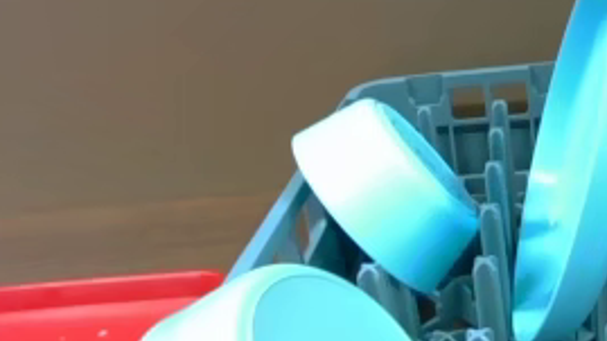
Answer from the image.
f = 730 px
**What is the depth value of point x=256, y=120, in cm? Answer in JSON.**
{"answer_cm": 64.2}

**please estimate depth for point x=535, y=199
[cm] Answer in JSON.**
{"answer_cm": 41.9}

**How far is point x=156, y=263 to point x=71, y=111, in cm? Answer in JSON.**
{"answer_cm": 17.6}

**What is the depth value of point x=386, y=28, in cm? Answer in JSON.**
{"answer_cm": 58.1}

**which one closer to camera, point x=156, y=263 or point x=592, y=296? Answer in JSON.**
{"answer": "point x=592, y=296"}

